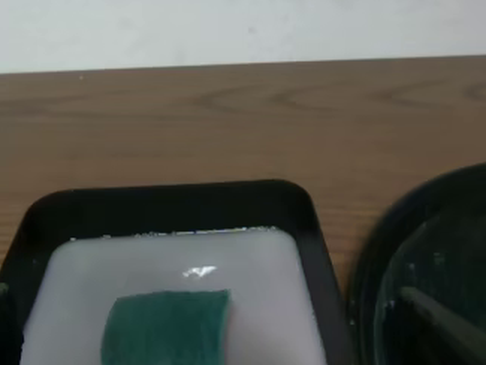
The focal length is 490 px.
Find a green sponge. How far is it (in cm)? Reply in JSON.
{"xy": [162, 343], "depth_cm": 24.2}
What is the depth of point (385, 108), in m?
0.496
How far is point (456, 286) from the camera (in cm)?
29.5
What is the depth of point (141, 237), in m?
0.348
